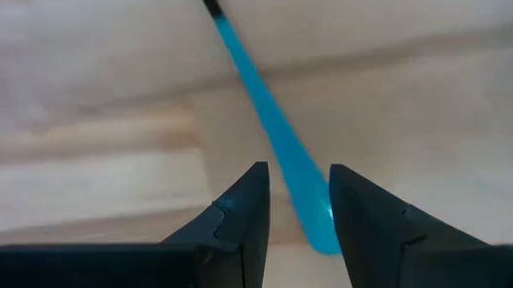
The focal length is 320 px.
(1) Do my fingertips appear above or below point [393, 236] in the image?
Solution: Above
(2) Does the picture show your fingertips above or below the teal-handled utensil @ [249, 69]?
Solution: Below
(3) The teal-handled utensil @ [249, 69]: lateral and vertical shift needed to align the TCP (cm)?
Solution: 1.8 left and 3.4 up
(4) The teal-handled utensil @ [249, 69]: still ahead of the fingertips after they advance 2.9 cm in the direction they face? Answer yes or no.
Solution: No
